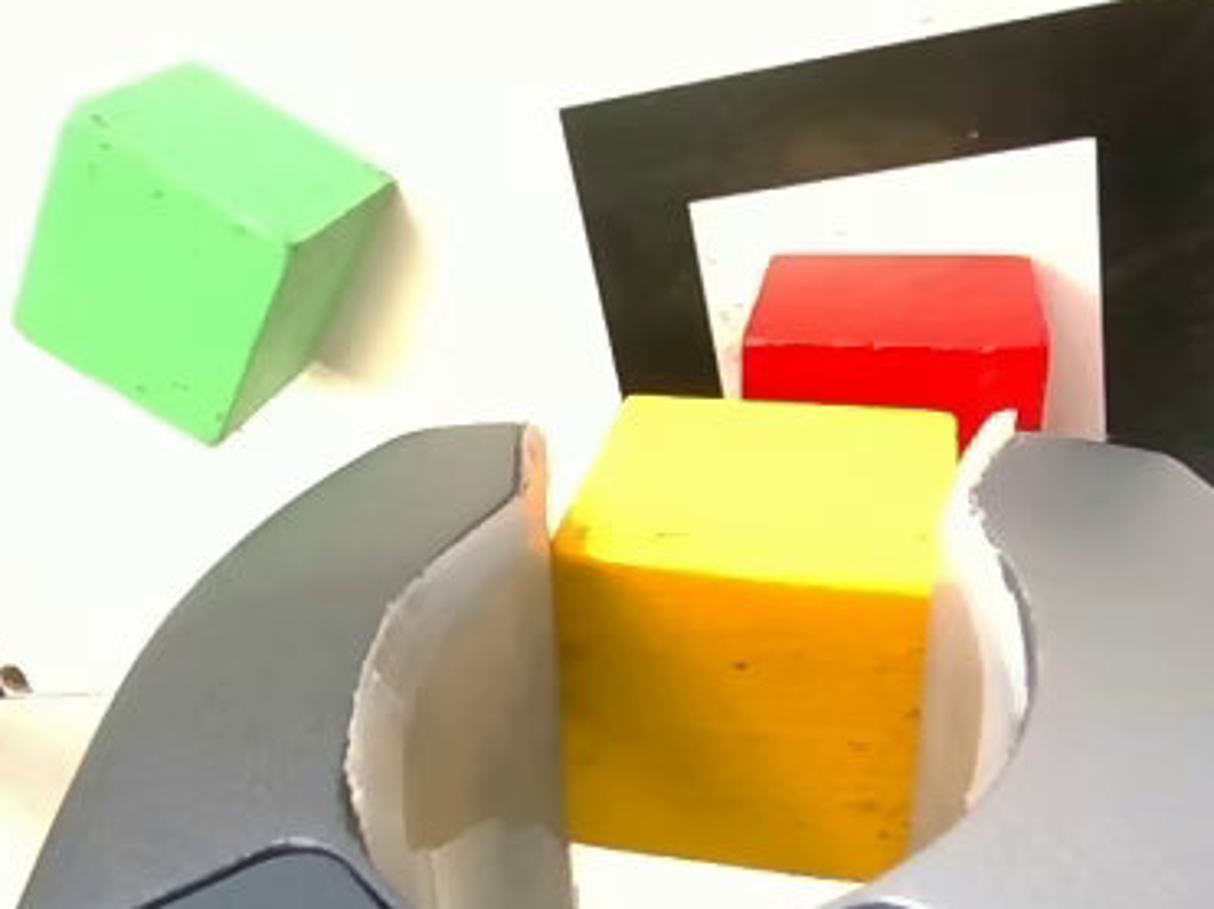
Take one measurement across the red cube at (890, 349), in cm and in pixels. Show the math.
Real size ≈ 4.0 cm
Opposite edges: (744, 349), (1052, 349)
Apparent size = 1052 − 744 = 308 px
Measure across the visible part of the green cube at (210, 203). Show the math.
Real size ≈ 5.4 cm
Opposite edges: (104, 383), (271, 102)
Apparent size = √((271 − 104)² + (383 − 102)²) = 327 px
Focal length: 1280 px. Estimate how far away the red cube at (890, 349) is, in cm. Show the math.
Distance from the camera = focal length × real size / apparent size = 1280 × 4.0 / 308 = 16.6 cm
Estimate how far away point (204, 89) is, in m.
0.21
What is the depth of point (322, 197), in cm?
19.9
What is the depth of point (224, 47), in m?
0.21
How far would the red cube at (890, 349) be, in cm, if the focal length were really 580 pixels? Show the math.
Distance from the camera = focal length × real size / apparent size = 580 × 4.0 / 308 = 7.5 cm
